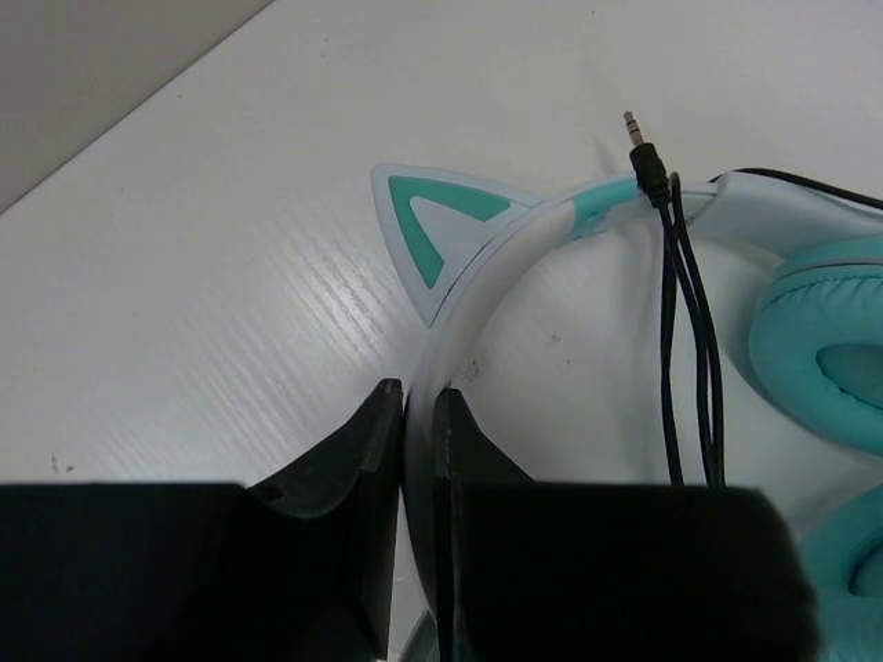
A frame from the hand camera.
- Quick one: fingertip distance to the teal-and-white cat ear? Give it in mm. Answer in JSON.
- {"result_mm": 55}
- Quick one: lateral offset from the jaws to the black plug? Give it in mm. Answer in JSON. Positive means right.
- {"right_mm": 73}
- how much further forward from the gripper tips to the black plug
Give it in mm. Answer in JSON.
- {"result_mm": 72}
